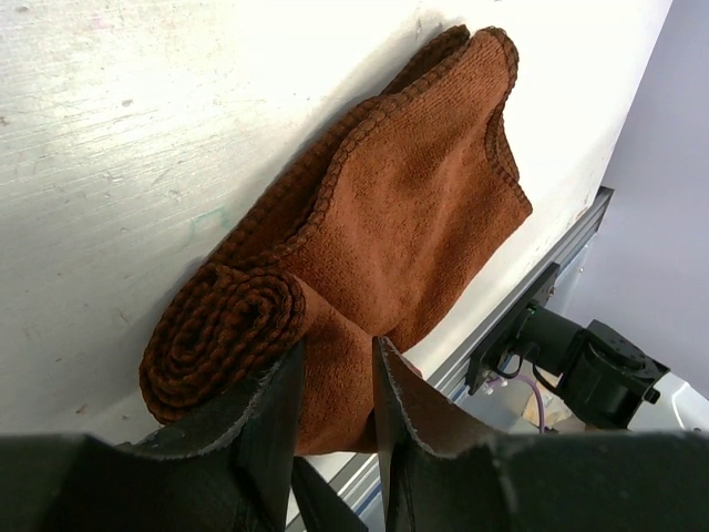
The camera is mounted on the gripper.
- range to the rust-brown towel @ (368, 238): 6.8 inches.
- required lateral move for the rust-brown towel @ (368, 238): Right.
